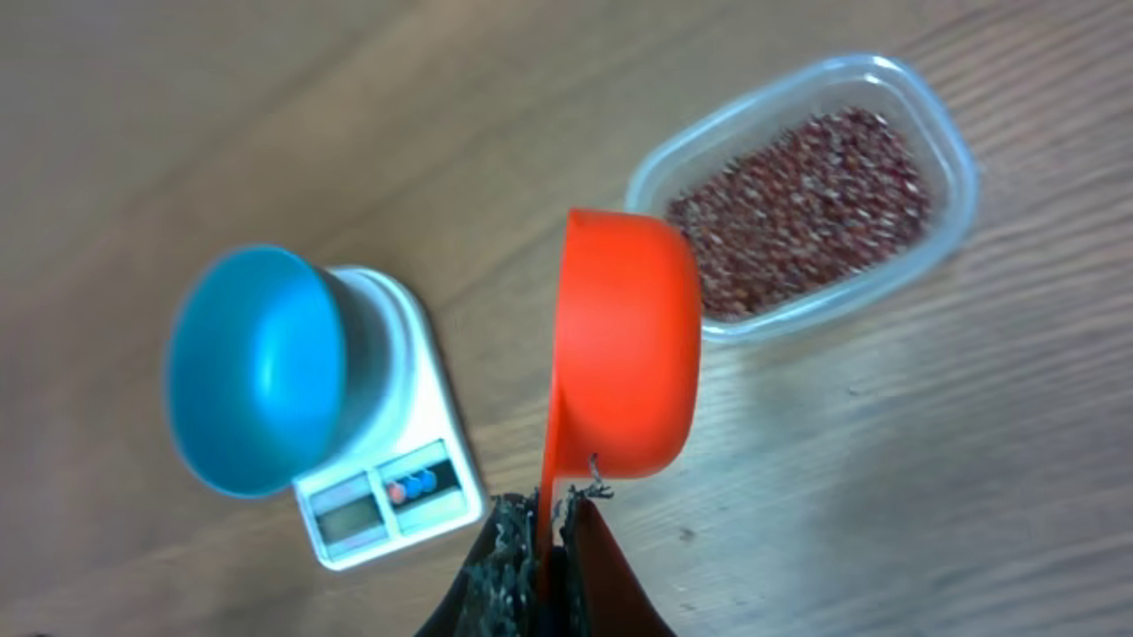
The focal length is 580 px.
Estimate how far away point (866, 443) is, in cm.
32.5
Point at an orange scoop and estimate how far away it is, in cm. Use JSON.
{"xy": [627, 319], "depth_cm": 9.2}
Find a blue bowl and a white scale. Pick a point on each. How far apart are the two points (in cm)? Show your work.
Blue bowl: at (257, 347), depth ≈ 45.3 cm
White scale: at (395, 492), depth ≈ 42.5 cm
Difference in the image plane ≈ 15.8 cm
Depth difference = 45.3 - 42.5 = 2.8 cm
Distance = √(difference in the image plane² + depth difference²) = √(15.8² + 2.8²) = 16.0 cm
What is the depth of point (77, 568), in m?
0.594
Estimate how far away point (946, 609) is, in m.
0.302
